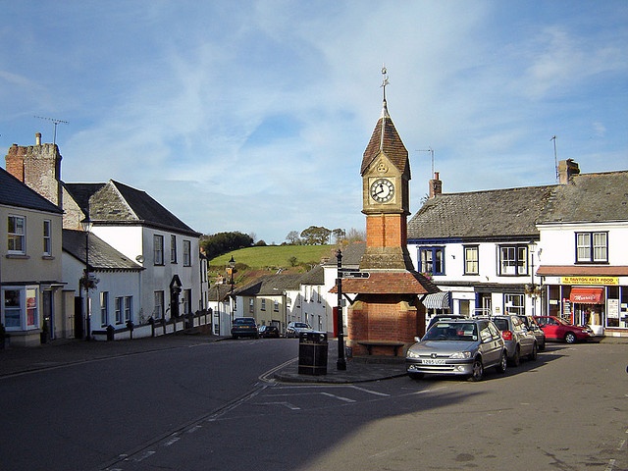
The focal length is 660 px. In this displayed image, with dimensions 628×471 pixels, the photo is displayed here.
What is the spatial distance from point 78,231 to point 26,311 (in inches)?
491

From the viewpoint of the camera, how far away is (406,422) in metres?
11.3

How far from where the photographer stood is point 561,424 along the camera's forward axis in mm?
11000

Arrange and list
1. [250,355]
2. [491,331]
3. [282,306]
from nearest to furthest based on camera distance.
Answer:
[491,331]
[250,355]
[282,306]

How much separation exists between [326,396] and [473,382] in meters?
4.60

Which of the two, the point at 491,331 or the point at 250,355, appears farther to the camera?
the point at 250,355

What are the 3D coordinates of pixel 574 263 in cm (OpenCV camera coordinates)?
(1502, 161, 3806)

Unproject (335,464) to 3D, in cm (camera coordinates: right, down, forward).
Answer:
(27, 295, 850)

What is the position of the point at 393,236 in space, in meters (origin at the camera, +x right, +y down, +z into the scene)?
(2.58, 0.05, 21.27)

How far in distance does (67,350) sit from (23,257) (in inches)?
164

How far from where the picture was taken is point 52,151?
37.2 metres

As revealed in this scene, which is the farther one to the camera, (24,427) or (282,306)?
(282,306)

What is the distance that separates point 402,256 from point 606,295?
21.1m

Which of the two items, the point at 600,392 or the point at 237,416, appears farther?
the point at 600,392

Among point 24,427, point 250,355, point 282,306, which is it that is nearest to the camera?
point 24,427

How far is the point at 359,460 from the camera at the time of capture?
8.73 metres

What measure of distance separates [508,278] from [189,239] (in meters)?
22.0

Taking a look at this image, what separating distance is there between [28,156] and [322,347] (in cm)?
2669

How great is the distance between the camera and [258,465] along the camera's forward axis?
27.9 ft

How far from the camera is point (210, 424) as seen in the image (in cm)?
1135

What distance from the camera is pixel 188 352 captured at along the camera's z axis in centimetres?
2631

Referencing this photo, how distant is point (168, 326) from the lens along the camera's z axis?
4191cm

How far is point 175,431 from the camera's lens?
10.7m
